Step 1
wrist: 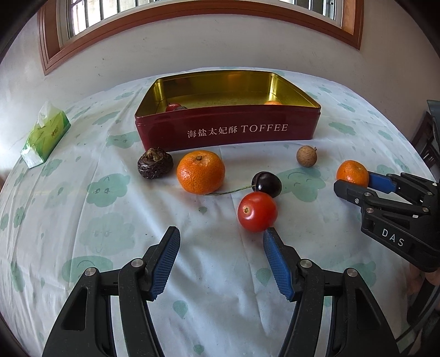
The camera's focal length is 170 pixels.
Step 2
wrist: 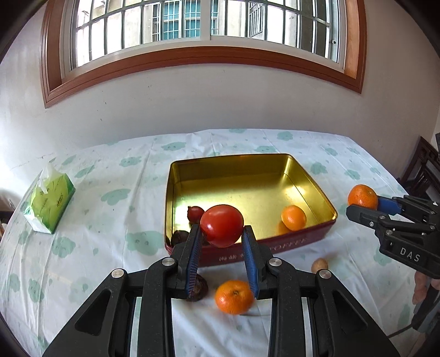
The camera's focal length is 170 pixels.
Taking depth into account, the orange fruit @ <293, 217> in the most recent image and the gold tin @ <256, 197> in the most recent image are nine centimetres apart.
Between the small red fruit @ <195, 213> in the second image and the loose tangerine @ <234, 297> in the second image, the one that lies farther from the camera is the small red fruit.
